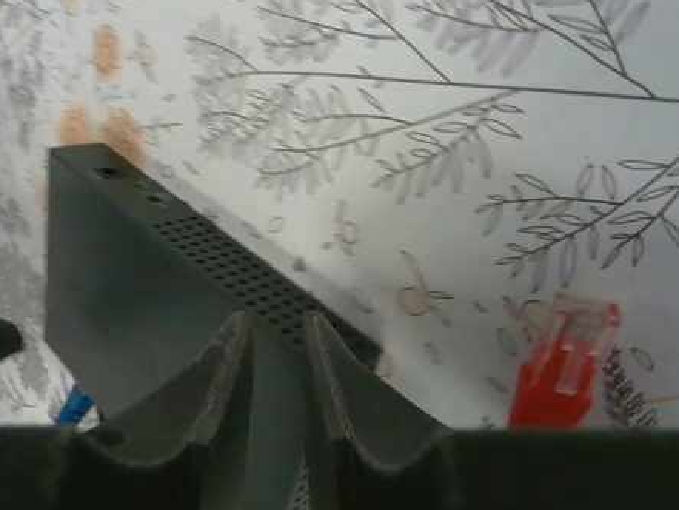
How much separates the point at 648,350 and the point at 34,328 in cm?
33.6

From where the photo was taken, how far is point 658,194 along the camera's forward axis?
0.120m

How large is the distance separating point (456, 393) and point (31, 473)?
0.458 ft

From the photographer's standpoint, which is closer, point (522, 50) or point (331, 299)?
point (522, 50)

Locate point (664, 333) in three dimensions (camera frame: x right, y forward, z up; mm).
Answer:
(64, 125, -15)

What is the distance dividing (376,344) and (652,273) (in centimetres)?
7.5

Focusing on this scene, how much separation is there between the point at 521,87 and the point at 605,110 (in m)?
0.018

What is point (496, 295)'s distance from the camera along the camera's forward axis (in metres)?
0.147

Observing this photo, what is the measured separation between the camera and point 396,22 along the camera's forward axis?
5.83 inches

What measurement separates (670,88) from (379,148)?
2.63 inches

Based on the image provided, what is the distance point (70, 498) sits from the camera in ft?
0.104

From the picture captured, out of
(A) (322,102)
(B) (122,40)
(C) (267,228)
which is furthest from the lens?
(B) (122,40)

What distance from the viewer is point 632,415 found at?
0.436ft

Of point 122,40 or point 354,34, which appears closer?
point 354,34

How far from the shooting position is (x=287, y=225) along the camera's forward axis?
189 mm

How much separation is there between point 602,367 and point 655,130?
0.050 metres

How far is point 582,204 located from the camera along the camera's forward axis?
13.0 cm

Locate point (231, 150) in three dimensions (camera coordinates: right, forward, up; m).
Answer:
(-0.036, 0.198, 0.035)

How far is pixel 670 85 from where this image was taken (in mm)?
115

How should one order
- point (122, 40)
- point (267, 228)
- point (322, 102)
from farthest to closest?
point (122, 40)
point (267, 228)
point (322, 102)

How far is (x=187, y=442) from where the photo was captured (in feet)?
0.231

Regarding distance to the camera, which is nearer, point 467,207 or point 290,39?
point 467,207

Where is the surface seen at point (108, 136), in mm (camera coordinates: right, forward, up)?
(-98, 247, 50)
